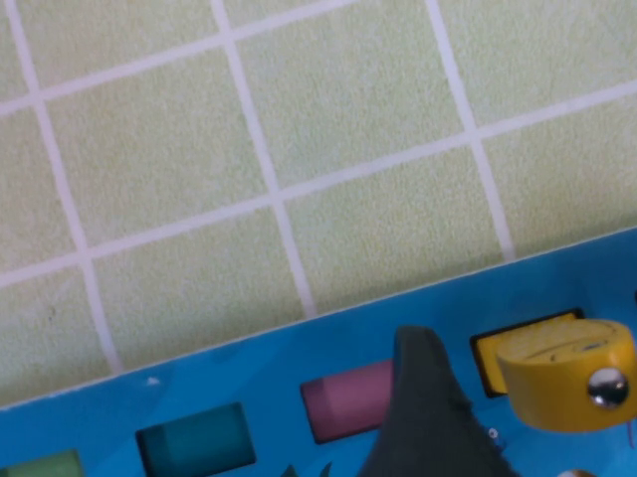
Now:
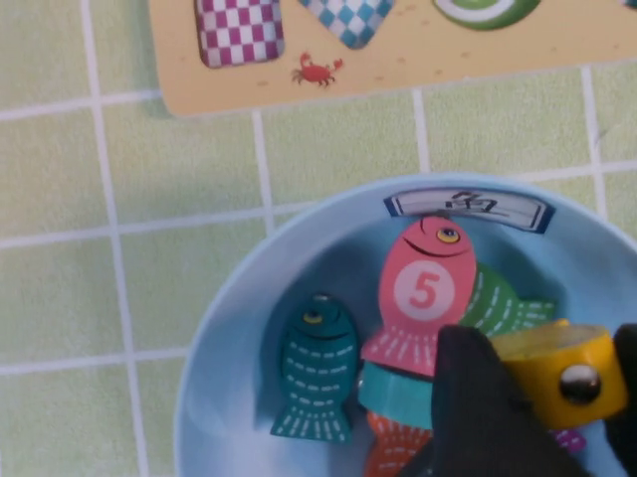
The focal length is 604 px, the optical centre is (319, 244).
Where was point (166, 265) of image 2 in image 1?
out of view
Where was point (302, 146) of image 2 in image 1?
out of view
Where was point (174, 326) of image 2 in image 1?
out of view
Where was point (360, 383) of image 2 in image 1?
out of view
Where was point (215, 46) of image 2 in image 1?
out of view
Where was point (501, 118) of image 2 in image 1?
out of view
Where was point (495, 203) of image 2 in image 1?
out of view
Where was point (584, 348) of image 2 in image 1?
moved
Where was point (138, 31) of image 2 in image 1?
out of view
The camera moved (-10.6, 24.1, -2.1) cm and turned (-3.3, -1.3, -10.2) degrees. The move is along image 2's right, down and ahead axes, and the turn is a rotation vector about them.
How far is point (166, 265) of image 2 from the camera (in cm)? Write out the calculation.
Match in image 1: out of view, so can't triangulate
Depth ≈ 18.5 cm
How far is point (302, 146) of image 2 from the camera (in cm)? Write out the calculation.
Match in image 1: out of view, so can't triangulate
Depth ≈ 18.1 cm
